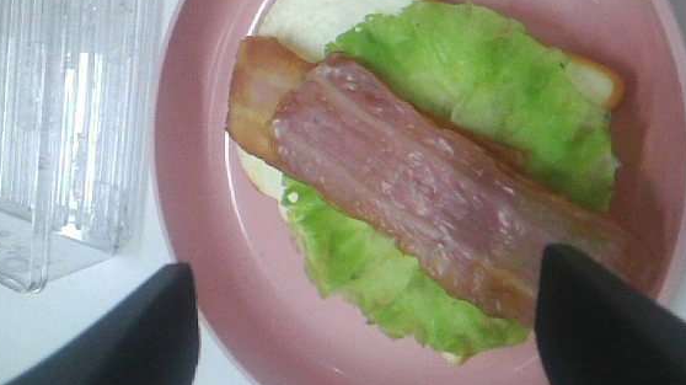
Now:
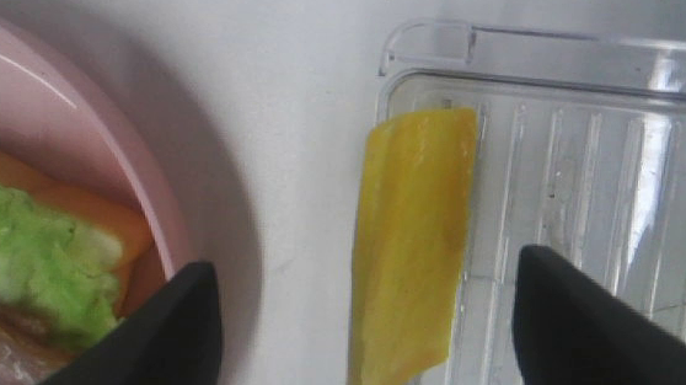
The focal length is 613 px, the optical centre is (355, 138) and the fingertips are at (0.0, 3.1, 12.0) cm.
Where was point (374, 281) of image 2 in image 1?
out of view
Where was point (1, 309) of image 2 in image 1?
[483, 139]
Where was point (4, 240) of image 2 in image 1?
[486, 78]
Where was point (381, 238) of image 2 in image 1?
out of view
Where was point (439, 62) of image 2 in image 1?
out of view
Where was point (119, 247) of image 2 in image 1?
[610, 85]
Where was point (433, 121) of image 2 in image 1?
out of view
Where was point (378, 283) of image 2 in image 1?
out of view
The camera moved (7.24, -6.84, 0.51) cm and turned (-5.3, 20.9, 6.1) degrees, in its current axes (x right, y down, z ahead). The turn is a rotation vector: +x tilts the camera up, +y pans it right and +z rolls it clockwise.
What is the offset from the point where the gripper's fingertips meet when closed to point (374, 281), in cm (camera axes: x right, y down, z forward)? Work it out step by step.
Match in image 1: out of view, so can't triangulate
Estimated depth ≈ 14.3 cm
Right of the camera = (x - centre x) * depth / focal length = (374 - 355) * 14.3 / 613 = 0.4 cm
Down from the camera = (y - centre y) * depth / focal length = (281 - 138) * 14.3 / 613 = 3.3 cm
Offset = (right, down, depth) - fingertips = (0.4, 3.3, 14.3) - (0.0, 3.1, 12.0) = (0.4, 0.2, 2.3) cm
Would closing now pinch that exact spot? no
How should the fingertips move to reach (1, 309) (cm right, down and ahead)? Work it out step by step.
Match in image 1: (483, 139)
Lens distortion: small
Corrected for the turn = (483, 139) rotated by (5.3, -20.9, -6.1) degrees = (253, 80)
Parallax in x = 253 - 1 = 252 px
Pixels from centre = 253 - 355 = -102 px
Depth = (focal length * move right - pixels from centre * move ahead) / parallax = (613 * 7.24 - (-102) * 0.51) / 252 = (4438.12 - (-52.02)) / 252 = 4490.14 / 252 = 17.8 cm
Right of the camera ≈ -10.1 cm
Down from the camera ≈ 4.9 cm
Offset = (right, down, depth) - fingertips = (-10.1, 4.9, 17.8) - (0.0, 3.1, 12.0) = (-10.1, 1.8, 5.8) cm
Would closing now pinch that exact spot? no
